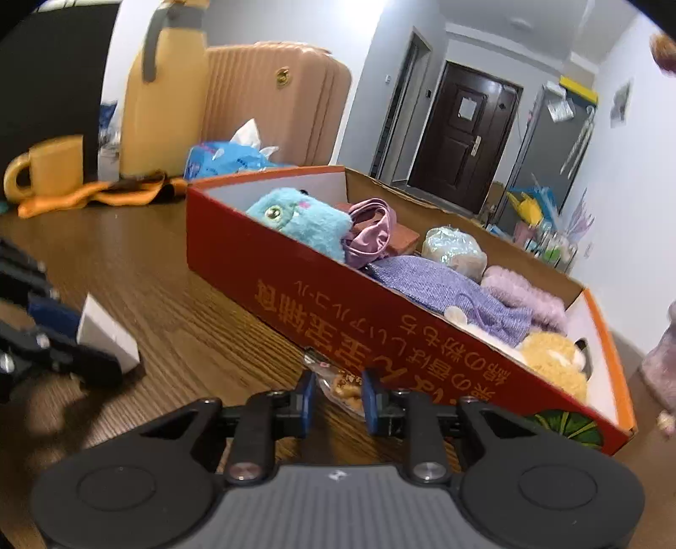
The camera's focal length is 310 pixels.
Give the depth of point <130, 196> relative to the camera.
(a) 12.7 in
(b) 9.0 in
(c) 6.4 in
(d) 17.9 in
a
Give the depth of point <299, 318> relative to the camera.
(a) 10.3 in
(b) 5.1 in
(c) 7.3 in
c
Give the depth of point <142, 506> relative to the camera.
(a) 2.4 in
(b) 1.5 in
b
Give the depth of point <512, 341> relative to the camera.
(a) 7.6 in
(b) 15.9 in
a
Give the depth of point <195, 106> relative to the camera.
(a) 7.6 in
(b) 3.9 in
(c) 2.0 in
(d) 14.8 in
d
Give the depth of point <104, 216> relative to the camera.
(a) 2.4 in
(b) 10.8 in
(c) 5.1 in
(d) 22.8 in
b
